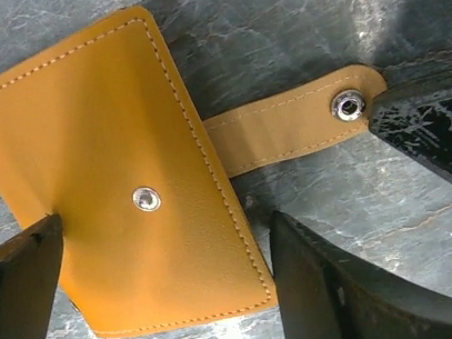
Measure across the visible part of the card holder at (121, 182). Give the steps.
Actual size ≈ 10.5 cm
Opposite edges: (42, 53), (189, 324)
Size in the image = √((189 - 42)² + (324 - 53)²) = 308 px
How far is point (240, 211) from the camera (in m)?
0.14
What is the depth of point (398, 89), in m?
0.12
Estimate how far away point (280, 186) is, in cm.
14.6
